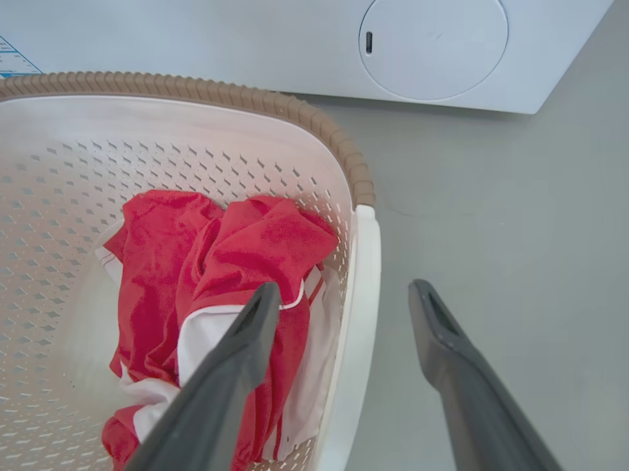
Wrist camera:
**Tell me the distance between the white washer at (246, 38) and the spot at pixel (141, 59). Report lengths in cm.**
11.3 centimetres

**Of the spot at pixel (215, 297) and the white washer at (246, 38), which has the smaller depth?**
the spot at pixel (215, 297)

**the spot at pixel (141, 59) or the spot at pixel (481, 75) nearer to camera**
the spot at pixel (481, 75)

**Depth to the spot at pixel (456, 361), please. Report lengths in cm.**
7.0 centimetres

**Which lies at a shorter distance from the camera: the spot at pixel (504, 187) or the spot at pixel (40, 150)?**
the spot at pixel (40, 150)

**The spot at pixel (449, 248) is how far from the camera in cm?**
26.6 centimetres

